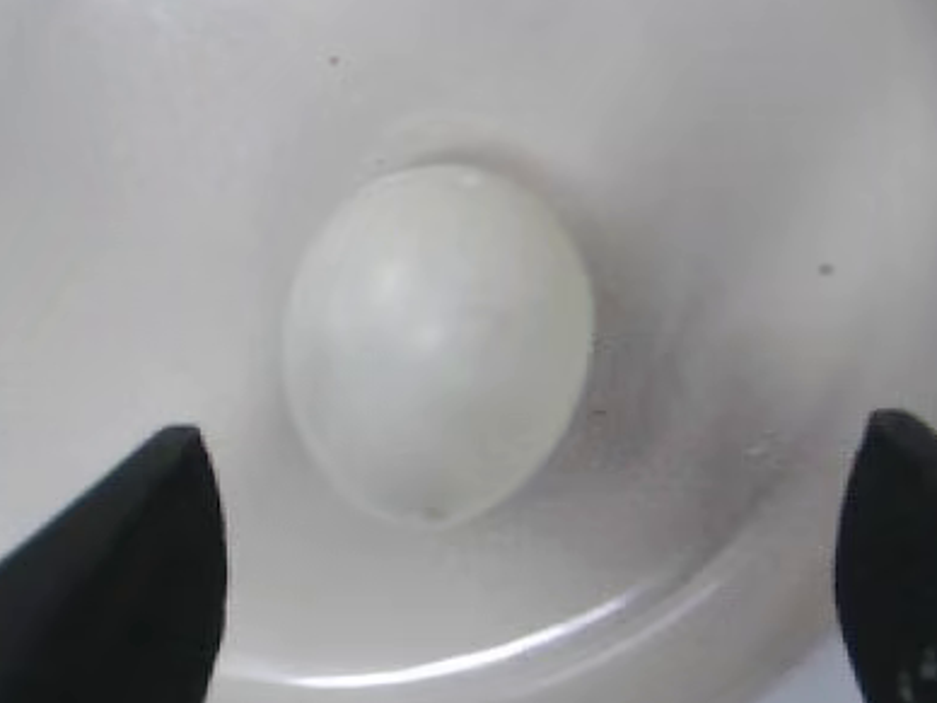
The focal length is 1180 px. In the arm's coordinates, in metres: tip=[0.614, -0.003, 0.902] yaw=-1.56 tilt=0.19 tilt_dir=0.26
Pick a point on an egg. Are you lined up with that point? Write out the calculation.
Egg: pixel (440, 341)
Where the gripper would land: (556, 279)
Offset right in the picture ~ -0.021 m
Offset up in the picture ~ -0.013 m
Picture right, in the arm's axes = (cos(yaw), sin(yaw)) = (cos(-1.56), sin(-1.56)) = (0.011, -1.000)
Picture up, in the arm's axes = (-sin(yaw), cos(yaw)) = (1.000, 0.011)
Move = offset right * picture right + offset up * picture up = -0.021 * (0.011, -1.000) + (-0.013) * (1.000, 0.011) = (-0.013, 0.021) m
Goal = tip + move = (0.614, -0.003) + (-0.013, 0.021) = (0.601, 0.018) m
Distance to move = sqrt((-0.013)**2 + 0.021**2) = 0.025 m
Lined up (within 0.02 m)? 0.025 >= 0.02, so no
